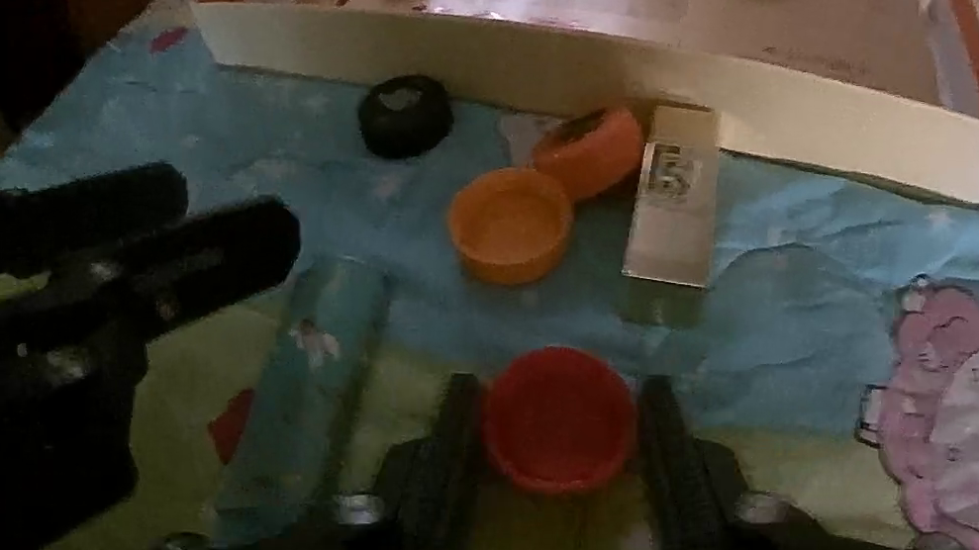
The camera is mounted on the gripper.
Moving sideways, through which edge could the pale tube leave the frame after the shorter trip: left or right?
Left
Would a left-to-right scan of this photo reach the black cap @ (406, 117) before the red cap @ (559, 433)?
Yes
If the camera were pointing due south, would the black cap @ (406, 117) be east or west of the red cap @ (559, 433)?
East
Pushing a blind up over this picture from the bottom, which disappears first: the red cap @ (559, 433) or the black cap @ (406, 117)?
The red cap
